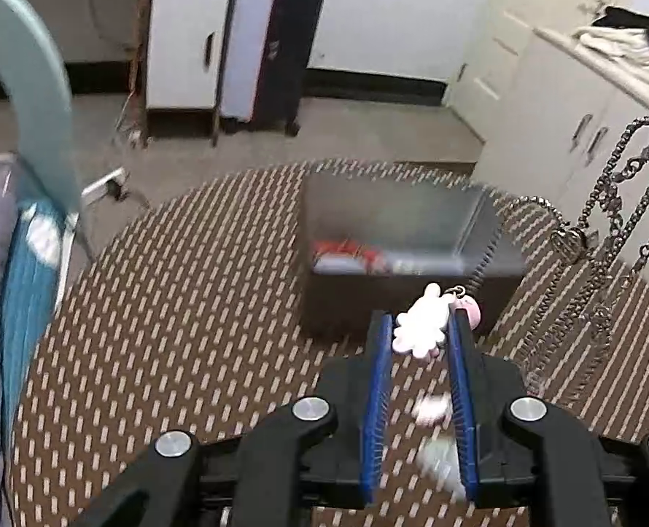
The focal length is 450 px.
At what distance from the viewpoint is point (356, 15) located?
2.008m

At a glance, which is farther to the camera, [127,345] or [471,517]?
[127,345]

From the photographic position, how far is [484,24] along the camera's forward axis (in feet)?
6.693

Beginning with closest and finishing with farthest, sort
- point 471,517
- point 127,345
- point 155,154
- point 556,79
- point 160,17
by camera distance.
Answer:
point 471,517, point 127,345, point 556,79, point 160,17, point 155,154

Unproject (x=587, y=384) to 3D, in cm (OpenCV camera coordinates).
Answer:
(18.7, 9.5, 28.2)

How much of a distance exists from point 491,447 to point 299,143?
1831 millimetres

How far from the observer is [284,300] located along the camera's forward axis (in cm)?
30.2

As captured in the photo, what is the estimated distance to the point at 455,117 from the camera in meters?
2.366

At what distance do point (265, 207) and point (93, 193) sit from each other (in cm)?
117.8

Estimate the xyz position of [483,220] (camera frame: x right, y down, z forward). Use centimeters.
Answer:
(12.1, -3.2, 32.9)

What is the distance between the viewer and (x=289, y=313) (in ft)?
0.970

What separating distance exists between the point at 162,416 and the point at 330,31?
7.214ft

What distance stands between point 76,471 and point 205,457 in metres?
0.178

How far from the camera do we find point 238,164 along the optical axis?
5.338 ft

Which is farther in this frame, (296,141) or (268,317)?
(296,141)

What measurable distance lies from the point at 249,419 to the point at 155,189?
1.346 m

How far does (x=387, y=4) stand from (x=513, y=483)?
235.7cm

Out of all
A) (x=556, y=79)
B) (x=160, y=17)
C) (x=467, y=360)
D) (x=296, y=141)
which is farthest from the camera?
(x=296, y=141)

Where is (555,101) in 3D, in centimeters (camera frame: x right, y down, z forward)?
(66.4, -47.2, 113.2)

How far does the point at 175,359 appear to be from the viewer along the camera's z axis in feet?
0.834

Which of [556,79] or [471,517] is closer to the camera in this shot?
[471,517]

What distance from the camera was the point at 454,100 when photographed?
2.383m

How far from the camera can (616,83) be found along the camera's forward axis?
91.2 centimetres
